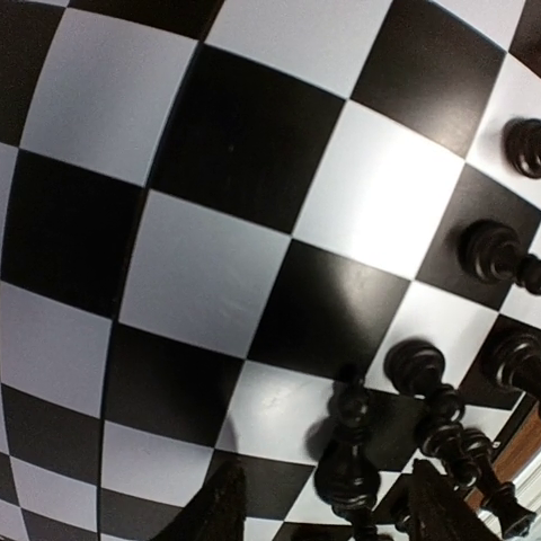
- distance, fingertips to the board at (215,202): 3.0 in
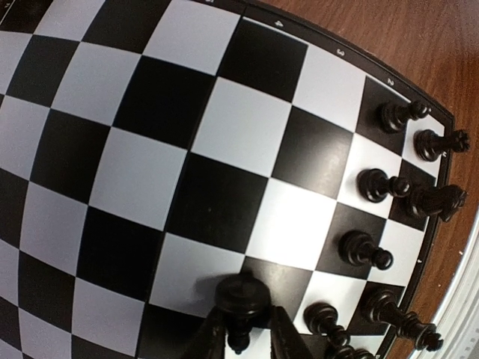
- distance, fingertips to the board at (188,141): 2.9 in
